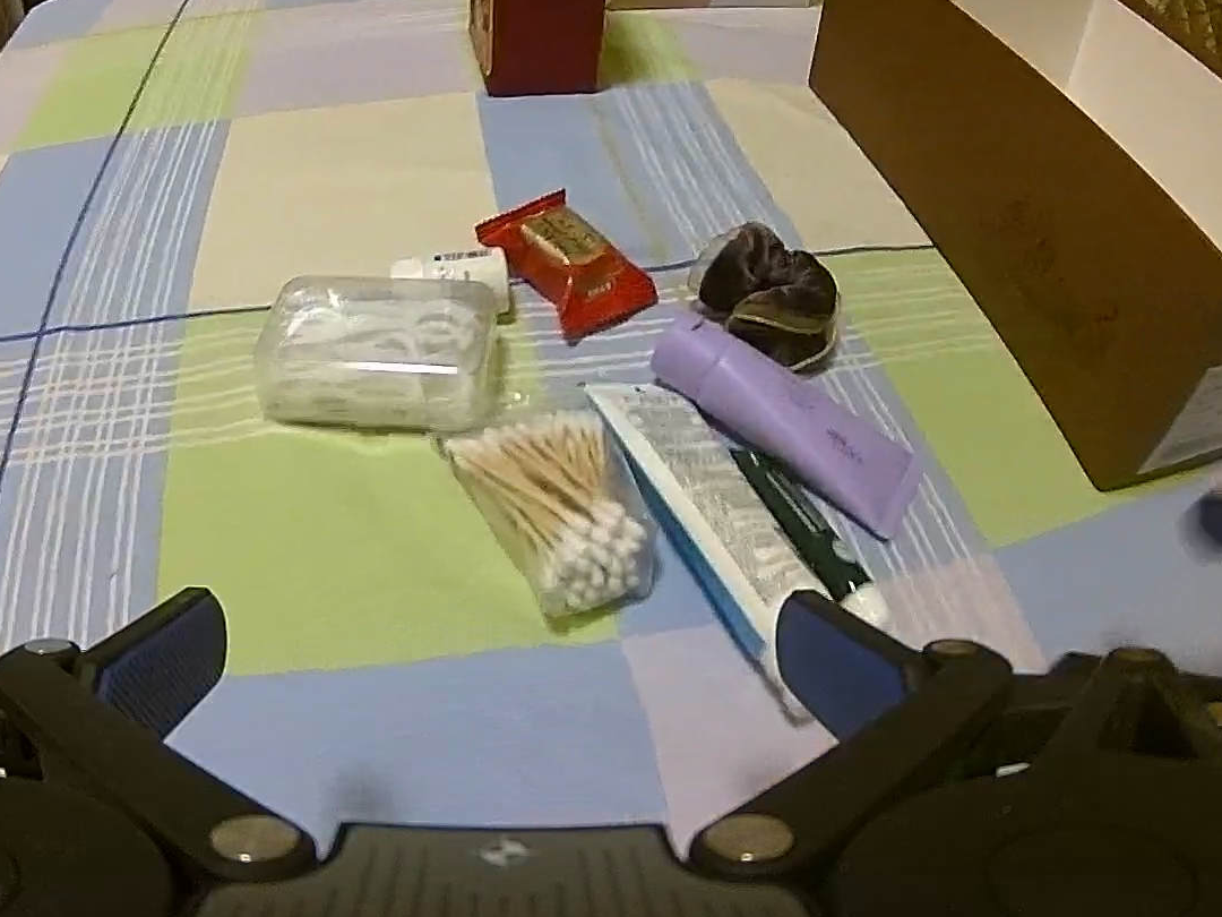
In image pixel coordinates, with x growing rightward, does the small white bottle near (446, 265) have a smaller x value than the dark scrunchie?
A) no
B) yes
-> B
Suppose the open brown box near (1086, 215) gets nudged to the right in the picture; would it end up more centred?
A) yes
B) no
-> B
If someone said the purple tube near (786, 422) is to the right of the small white bottle near (446, 265) in this photo, would they be right?
A) no
B) yes
-> B
Were the wrist camera rolled upside down about its lens axis, would the dark scrunchie show up to the left or right of the red snack packet near (567, 258)?
A) left
B) right
-> A
